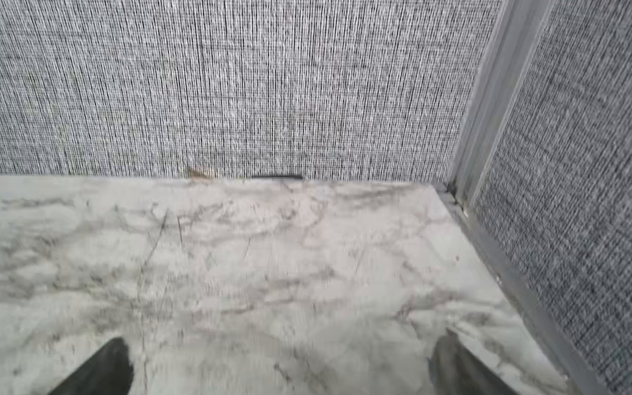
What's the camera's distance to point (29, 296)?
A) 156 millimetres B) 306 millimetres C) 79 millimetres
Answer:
B
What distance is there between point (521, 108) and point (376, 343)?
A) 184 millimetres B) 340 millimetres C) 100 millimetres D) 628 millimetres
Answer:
B
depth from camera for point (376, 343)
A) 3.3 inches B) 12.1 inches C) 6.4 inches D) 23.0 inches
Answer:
B
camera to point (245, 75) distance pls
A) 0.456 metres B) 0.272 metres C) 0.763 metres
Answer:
A
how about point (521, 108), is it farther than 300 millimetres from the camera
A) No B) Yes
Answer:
B
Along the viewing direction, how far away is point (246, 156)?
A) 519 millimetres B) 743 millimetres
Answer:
A
